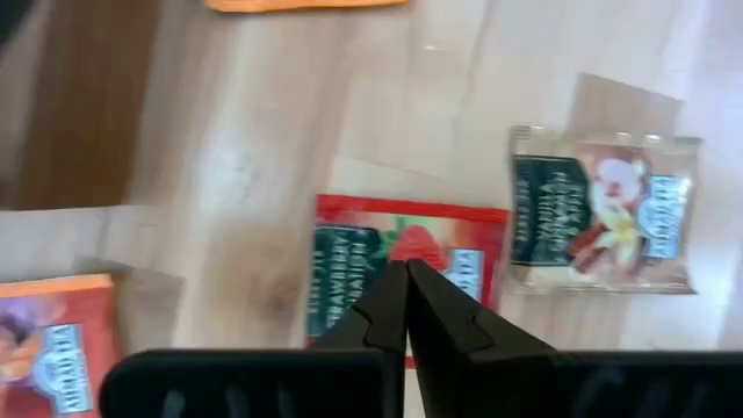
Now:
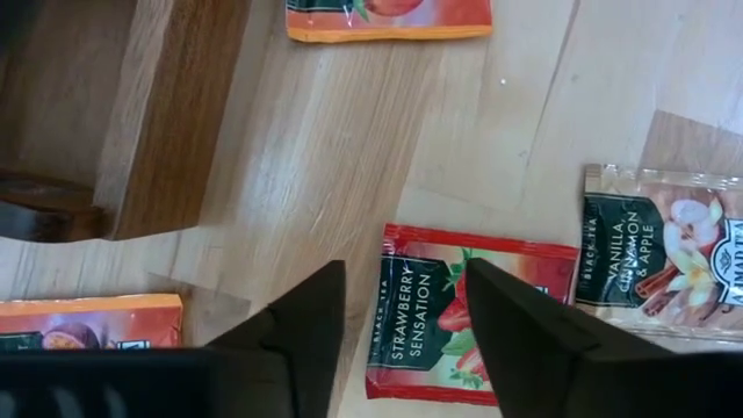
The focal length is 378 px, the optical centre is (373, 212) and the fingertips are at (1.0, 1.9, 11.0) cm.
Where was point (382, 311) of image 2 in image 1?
[318, 282]
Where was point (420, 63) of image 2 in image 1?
[345, 31]
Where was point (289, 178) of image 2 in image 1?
[218, 151]
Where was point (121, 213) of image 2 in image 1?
[16, 183]
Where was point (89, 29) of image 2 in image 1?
out of view
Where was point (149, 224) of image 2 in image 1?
[56, 196]
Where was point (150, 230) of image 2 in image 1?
[59, 203]
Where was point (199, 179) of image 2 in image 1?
[121, 154]
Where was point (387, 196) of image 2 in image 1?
[318, 167]
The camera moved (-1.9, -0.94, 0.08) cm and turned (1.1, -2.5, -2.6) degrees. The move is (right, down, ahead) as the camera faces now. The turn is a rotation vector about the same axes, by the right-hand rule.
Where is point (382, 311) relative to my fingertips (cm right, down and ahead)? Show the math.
In image 1: (318, 282)
Lens distortion: small
Without the rotation = (318, 282) rotated by (-1.1, 2.5, 2.6) degrees = (331, 287)
Shift in x = 331 - 382 = -51 px
Pixels from centre = 331 - 373 = -42 px
Depth = (focal length * move right - pixels from centre * move ahead) / shift = (378 * (-1.9) - (-42) * 0.08) / (-51) = (-718.2 - (-3.36)) / (-51) = -714.84 / (-51) = 14.0 cm
Right of the camera = (x - centre x) * depth / focal length = (382 - 373) * 14.0 / 378 = 0.3 cm
Down from the camera = (y - centre y) * depth / focal length = (311 - 212) * 14.0 / 378 = 3.7 cm
Offset = (right, down, depth) - fingertips = (0.3, 3.7, 14.0) - (1.0, 1.9, 11.0) = (-0.7, 1.8, 3.0) cm
If I closed now, would that point be between the fingertips? no
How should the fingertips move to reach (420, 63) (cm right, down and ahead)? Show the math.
In image 1: (345, 31)
Lens distortion: small
Without the rotation = (345, 31) rotated by (-1.1, 2.5, 2.6) degrees = (370, 39)
Shift in x = 370 - 420 = -50 px
Pixels from centre = 370 - 373 = -3 px
Depth = (focal length * move right - pixels from centre * move ahead) / shift = (378 * (-1.9) - (-3) * 0.08) / (-50) = (-718.2 - (-0.24)) / (-50) = -717.96 / (-50) = 14.4 cm
Right of the camera = (x - centre x) * depth / focal length = (420 - 373) * 14.4 / 378 = 1.8 cm
Down from the camera = (y - centre y) * depth / focal length = (63 - 212) * 14.4 / 378 = -5.7 cm
Offset = (right, down, depth) - fingertips = (1.8, -5.7, 14.4) - (1.0, 1.9, 11.0) = (0.8, -7.6, 3.4) cm
If I closed now, would that point be between the fingertips? no
